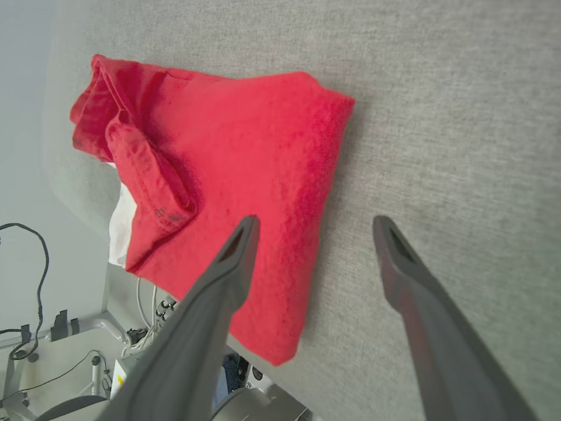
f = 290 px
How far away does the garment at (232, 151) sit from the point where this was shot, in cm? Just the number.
16.0
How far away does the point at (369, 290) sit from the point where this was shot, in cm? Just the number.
13.9
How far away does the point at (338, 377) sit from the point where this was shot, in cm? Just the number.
15.8
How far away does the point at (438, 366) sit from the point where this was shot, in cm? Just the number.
5.8
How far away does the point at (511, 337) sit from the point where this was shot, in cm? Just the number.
10.1
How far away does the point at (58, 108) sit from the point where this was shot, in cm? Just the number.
44.3
